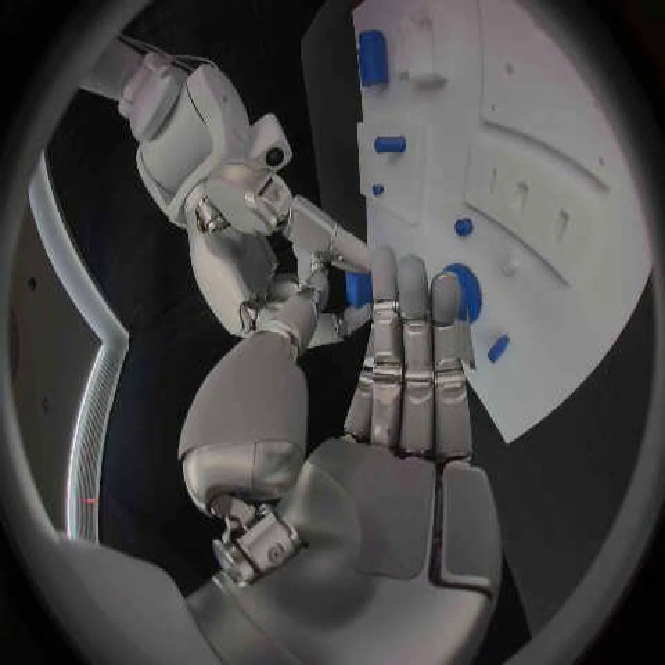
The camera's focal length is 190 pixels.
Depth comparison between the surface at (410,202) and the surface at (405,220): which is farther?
The surface at (405,220)
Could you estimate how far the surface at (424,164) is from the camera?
Around 17.0 centimeters
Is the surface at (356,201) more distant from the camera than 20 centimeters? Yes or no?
Yes
